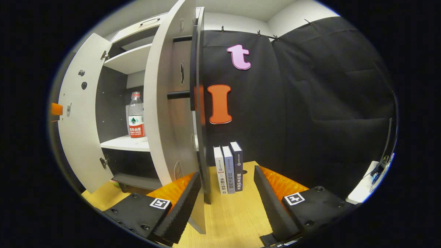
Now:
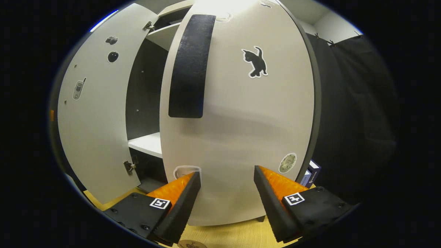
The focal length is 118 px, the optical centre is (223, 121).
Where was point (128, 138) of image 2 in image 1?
[100, 141]
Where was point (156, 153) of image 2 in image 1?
[116, 146]
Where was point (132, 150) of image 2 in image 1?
[104, 149]
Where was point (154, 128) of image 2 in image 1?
[115, 132]
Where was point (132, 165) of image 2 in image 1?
[105, 160]
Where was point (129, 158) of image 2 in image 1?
[102, 156]
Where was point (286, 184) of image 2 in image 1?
on the gripper
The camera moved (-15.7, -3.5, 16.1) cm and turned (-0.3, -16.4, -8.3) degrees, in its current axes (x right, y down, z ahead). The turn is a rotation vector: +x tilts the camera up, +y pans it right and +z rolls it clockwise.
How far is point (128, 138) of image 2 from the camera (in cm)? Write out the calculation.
Same point in image 1: (100, 141)
Lens distortion: too large to triangulate
Estimated depth ≈ 29.1 cm
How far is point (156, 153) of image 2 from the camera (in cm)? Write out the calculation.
Same point in image 1: (116, 146)
Lens distortion: too large to triangulate
Estimated depth ≈ 24.3 cm
